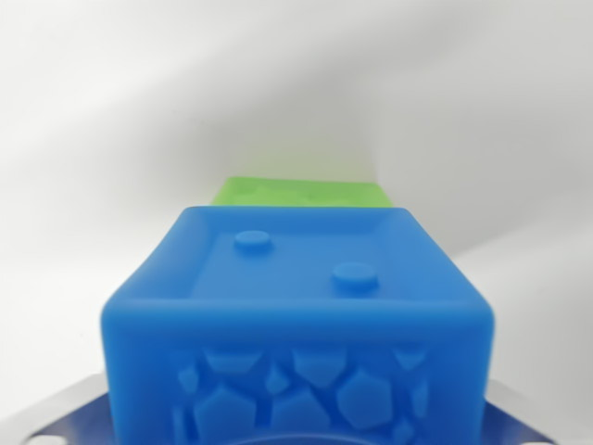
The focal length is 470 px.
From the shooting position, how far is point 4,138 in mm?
159

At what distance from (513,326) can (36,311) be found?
0.593 ft

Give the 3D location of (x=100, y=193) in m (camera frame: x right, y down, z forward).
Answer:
(-0.071, -0.011, 0.164)

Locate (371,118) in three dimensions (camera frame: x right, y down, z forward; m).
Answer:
(0.022, -0.035, 0.156)

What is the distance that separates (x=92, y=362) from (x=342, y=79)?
0.143 meters

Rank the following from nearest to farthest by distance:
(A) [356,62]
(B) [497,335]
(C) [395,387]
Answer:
(C) [395,387], (A) [356,62], (B) [497,335]

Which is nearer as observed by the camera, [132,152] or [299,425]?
[299,425]

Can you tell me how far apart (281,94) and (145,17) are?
0.048 m

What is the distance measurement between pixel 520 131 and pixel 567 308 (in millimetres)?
71

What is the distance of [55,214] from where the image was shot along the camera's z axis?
0.547 feet

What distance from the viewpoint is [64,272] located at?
173 millimetres

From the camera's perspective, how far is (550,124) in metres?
0.157

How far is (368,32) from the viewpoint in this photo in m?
0.149

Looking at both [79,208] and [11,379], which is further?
[11,379]

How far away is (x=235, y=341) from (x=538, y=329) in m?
0.152

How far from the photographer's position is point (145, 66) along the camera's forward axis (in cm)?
15.2

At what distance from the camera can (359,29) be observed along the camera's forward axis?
0.148 meters

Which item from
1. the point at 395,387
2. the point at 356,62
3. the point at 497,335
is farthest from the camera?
the point at 497,335

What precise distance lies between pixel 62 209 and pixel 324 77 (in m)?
0.102

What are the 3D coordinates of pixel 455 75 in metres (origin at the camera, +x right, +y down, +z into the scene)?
(0.049, -0.048, 0.152)

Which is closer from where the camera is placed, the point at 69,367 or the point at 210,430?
the point at 210,430

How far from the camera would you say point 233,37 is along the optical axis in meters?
0.149

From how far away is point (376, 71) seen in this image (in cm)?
15.2
